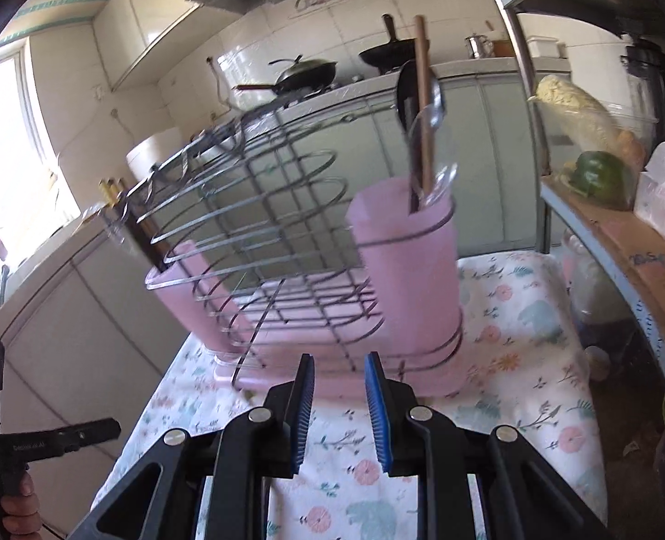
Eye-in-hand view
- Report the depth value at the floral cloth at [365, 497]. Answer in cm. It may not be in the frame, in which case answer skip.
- It's roughly 15.9 cm from the lens.
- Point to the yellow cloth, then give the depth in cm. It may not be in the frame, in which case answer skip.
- skip
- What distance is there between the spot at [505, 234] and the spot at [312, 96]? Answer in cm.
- I'd say 101.6 cm.
